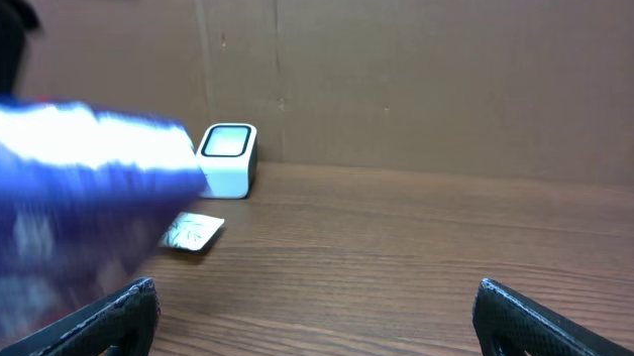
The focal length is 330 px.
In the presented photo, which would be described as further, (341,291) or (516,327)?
(341,291)

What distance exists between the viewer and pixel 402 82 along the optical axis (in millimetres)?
567

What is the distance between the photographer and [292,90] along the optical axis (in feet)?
1.974

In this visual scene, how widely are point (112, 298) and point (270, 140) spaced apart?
1.913ft

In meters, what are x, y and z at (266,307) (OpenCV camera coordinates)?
(-0.051, 0.130, 0.327)

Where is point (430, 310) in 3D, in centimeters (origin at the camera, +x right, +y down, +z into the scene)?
(11.3, 13.2, 32.6)

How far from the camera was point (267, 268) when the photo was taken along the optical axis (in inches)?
14.88

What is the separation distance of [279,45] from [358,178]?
27.4 centimetres

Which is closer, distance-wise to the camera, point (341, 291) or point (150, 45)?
point (341, 291)

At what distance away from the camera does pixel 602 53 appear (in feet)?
1.659

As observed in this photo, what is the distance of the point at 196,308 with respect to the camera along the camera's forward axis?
1.066 feet

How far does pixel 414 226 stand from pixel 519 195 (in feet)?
0.726

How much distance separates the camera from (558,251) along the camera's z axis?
16.18 inches

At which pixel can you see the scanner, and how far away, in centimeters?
[228,158], 51.2 centimeters

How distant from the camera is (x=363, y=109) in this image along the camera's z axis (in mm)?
597

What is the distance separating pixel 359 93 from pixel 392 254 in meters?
0.306

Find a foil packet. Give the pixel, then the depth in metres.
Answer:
(193,232), 0.393 metres

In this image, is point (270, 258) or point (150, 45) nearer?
point (270, 258)

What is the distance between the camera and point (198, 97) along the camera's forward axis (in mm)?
636
